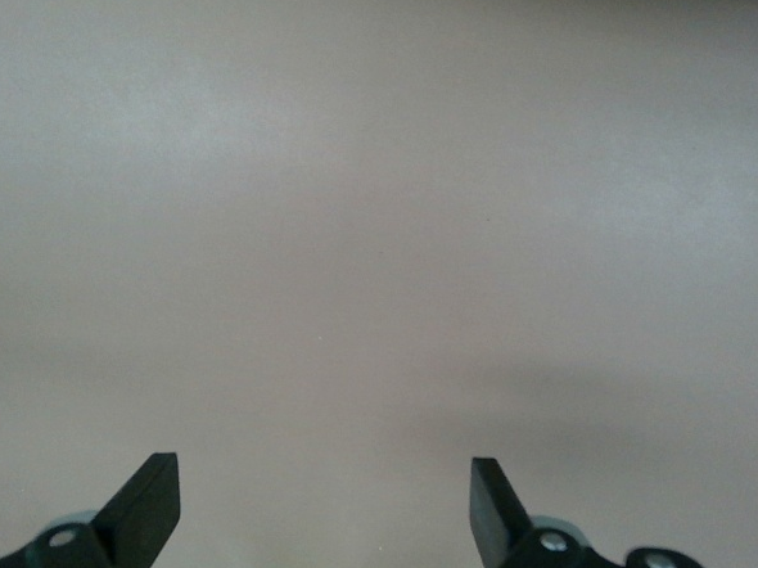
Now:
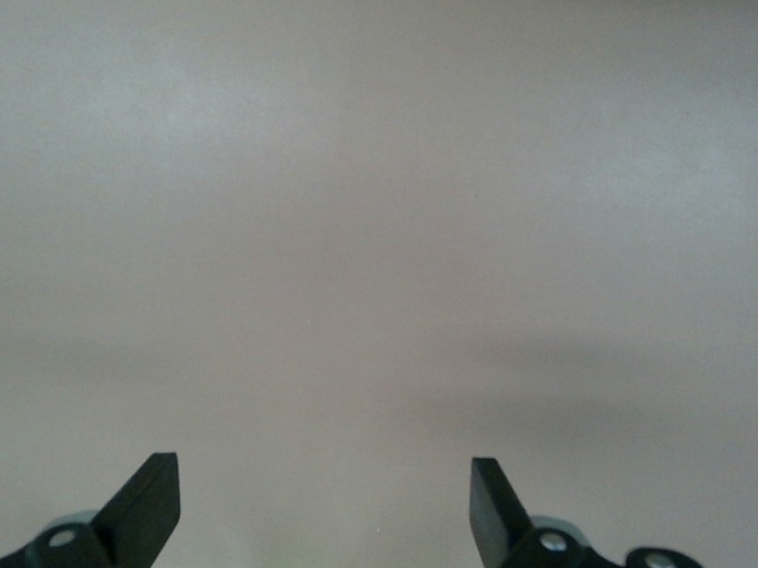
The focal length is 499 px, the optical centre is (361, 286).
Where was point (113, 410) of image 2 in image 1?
[122, 418]
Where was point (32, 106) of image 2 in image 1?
[59, 117]
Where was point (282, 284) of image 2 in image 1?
[294, 299]
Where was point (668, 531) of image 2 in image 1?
hidden
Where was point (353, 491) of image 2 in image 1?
[357, 507]
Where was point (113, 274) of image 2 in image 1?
[129, 284]
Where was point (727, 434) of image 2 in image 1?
[728, 462]
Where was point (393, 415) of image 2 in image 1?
[399, 432]
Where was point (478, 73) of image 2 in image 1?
[493, 102]
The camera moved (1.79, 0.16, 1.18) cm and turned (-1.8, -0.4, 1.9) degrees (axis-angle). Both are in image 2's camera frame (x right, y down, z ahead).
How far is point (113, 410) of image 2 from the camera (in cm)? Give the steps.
Same point in image 1: (122, 418)
Lens distortion: small
Without the rotation = (122, 418) rotated by (1.8, 0.4, -1.9) degrees = (132, 409)
Shift in x = 132 − 113 = 19 px
Pixels from centre = 132 − 361 = -229 px
Depth = (focal length × move right − pixels from centre × move ahead) / shift = (499 × 1.79 − (-229) × 1.18) / 19 = (893.21 − (-270.22)) / 19 = 1163.43 / 19 = 61.2 cm
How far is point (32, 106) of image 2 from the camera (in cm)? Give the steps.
Same point in image 1: (59, 117)
Lens distortion: small
Without the rotation = (59, 117) rotated by (1.8, 0.4, -1.9) degrees = (55, 110)
Shift in x = 55 − 32 = 23 px
Pixels from centre = 55 − 361 = -306 px
Depth = (focal length × move right − pixels from centre × move ahead) / shift = (499 × 1.79 − (-306) × 1.18) / 23 = (893.21 − (-361.08)) / 23 = 1254.29 / 23 = 54.5 cm
